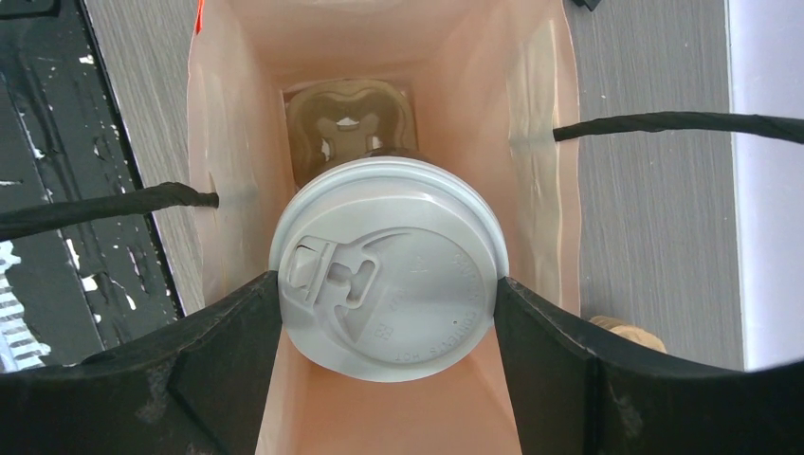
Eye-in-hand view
Can you estimate how wide the white sip lid actually is? Roughly is fine. Tell me briefly. Answer: Looks like 8 cm.
Distance of the white sip lid from the lens? Roughly is fine. Tell me briefly. Answer: I'd say 14 cm.
